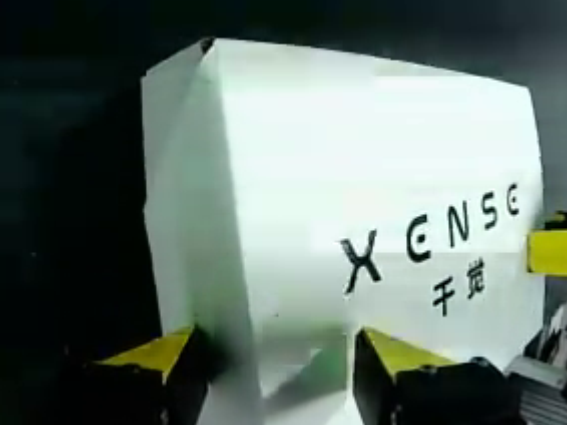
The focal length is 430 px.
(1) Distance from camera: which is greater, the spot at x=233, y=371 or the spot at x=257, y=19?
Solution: The spot at x=257, y=19.
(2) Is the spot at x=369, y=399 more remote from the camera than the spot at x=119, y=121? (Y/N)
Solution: N.
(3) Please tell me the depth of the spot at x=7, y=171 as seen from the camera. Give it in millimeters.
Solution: 104 mm.
